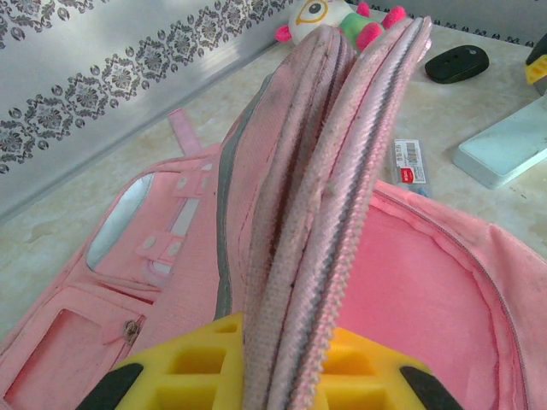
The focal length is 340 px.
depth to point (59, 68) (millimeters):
448
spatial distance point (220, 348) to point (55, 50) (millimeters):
510
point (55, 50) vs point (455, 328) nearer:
point (455, 328)
